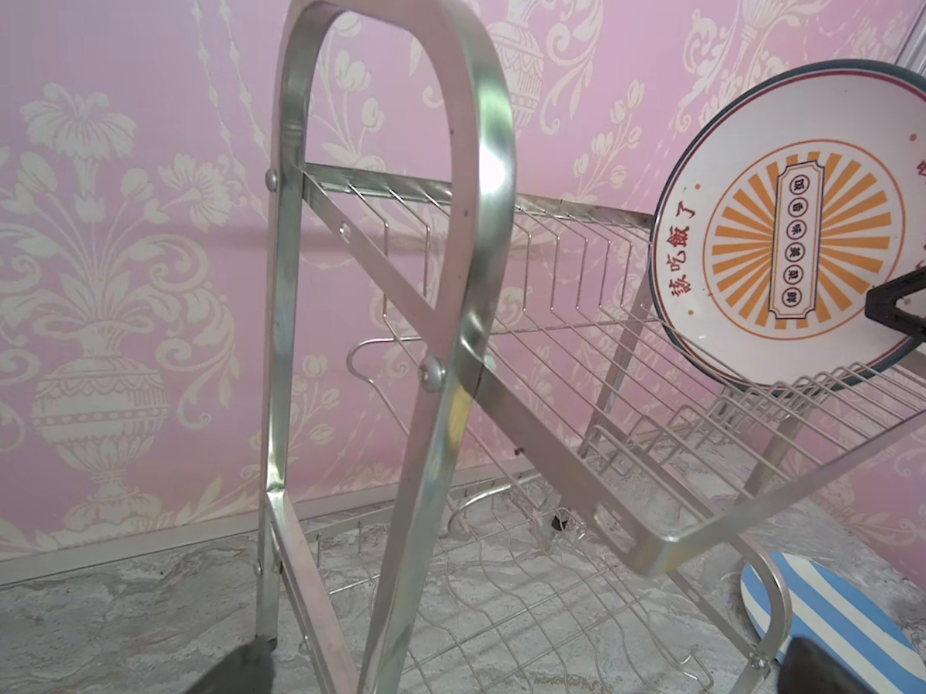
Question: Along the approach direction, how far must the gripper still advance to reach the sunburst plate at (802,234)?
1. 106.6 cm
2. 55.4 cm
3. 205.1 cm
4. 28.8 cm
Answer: 4

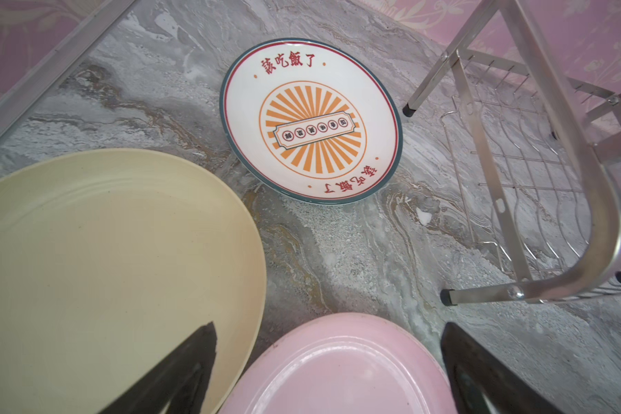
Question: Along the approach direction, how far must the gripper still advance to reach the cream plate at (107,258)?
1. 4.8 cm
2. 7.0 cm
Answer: 2

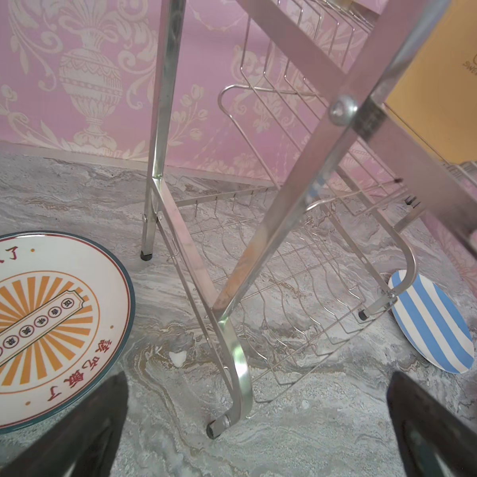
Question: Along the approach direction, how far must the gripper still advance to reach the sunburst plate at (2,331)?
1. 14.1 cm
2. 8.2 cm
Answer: 1

